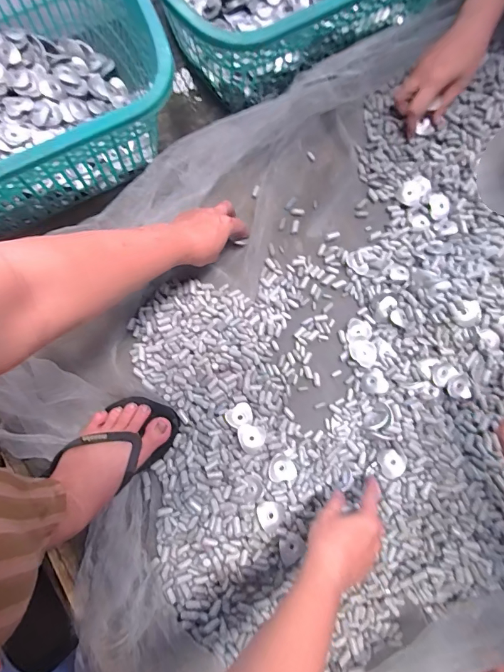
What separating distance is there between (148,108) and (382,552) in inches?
23.34

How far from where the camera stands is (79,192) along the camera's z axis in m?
0.561

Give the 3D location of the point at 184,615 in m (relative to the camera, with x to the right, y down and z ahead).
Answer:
(-0.082, 0.340, 0.441)

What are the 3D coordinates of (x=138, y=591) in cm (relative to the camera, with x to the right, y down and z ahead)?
(-12.9, 29.1, 41.3)

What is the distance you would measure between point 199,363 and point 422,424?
303 mm

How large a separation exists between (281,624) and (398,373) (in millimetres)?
335

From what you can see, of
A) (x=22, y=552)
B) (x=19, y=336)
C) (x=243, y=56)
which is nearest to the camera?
(x=22, y=552)

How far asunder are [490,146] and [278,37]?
0.326 metres

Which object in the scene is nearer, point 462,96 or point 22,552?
point 22,552

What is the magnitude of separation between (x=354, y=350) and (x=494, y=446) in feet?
0.696

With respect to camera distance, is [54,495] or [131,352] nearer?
[54,495]

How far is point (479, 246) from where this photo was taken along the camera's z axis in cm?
54.8

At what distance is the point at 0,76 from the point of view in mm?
554

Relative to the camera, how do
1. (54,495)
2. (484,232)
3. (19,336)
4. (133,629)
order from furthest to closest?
(484,232) > (133,629) > (54,495) > (19,336)

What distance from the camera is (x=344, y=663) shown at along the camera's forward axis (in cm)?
43.6

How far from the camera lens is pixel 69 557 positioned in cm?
47.7

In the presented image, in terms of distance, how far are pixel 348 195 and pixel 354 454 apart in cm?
38.4

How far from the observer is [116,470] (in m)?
0.446

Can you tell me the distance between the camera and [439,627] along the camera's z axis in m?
0.434

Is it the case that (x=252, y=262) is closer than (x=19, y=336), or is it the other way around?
(x=19, y=336)

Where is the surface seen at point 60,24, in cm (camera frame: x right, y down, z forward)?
(-29.3, -47.4, 60.7)

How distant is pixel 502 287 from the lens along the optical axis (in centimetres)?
54.4

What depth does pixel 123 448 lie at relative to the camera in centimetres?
46.1
